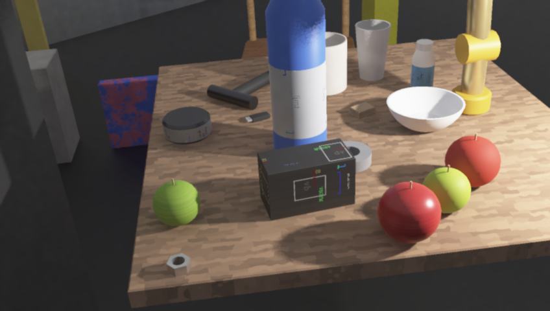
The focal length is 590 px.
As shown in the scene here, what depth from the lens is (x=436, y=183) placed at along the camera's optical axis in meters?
0.78

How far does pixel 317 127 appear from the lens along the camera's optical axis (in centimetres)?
92.4

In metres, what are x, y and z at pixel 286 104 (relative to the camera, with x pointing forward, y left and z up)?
(0.897, -0.018, 0.078)

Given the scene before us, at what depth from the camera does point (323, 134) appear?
37.20 inches

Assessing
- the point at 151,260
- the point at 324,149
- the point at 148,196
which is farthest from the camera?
the point at 148,196

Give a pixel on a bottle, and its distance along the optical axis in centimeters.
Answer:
(423, 65), 108.6 centimeters

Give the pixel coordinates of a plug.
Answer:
(258, 116)

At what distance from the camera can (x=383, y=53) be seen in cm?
117.3

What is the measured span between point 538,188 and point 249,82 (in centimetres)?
57.2

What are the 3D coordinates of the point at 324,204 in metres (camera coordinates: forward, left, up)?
(0.818, -0.069, -0.068)

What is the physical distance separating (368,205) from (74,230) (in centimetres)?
96.5

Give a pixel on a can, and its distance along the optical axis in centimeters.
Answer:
(187, 125), 99.7 centimeters

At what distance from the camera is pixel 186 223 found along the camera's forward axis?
0.80 metres

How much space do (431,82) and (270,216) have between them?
48.3 centimetres

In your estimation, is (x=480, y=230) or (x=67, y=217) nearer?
(x=480, y=230)

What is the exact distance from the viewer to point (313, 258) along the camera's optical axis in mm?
735

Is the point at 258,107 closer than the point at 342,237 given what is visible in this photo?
No

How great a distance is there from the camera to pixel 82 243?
2057 mm

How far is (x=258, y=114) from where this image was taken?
1.08 meters

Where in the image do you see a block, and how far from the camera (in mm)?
(362, 110), 1055 mm

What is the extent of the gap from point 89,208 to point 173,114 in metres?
1.34
